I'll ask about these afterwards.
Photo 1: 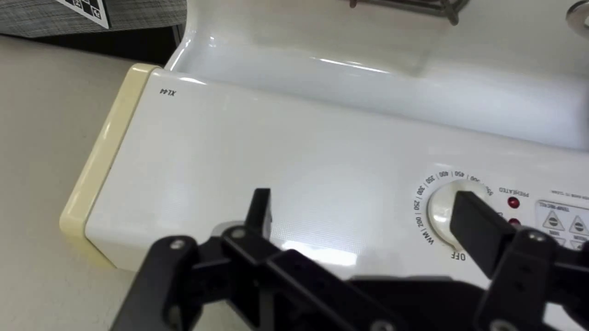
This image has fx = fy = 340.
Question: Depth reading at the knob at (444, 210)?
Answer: About 25.9 cm

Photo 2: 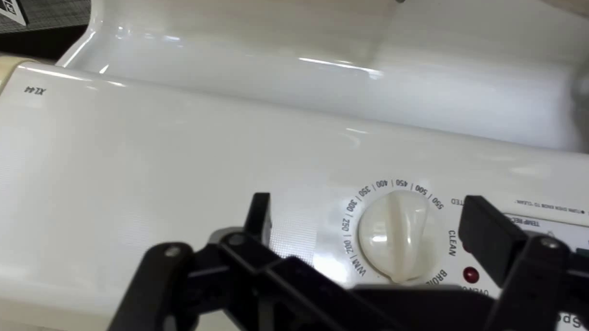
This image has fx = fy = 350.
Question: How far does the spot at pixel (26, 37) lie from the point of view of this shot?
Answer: About 64.7 cm

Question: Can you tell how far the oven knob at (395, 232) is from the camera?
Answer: About 20.7 cm

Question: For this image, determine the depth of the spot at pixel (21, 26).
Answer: About 62.4 cm

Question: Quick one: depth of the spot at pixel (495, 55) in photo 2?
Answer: About 34.7 cm

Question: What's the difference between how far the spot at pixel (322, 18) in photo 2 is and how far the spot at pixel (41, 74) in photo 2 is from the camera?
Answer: About 8.9 cm

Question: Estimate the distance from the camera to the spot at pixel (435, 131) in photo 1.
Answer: About 29.4 cm

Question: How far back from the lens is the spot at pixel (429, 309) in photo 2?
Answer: About 8.7 cm

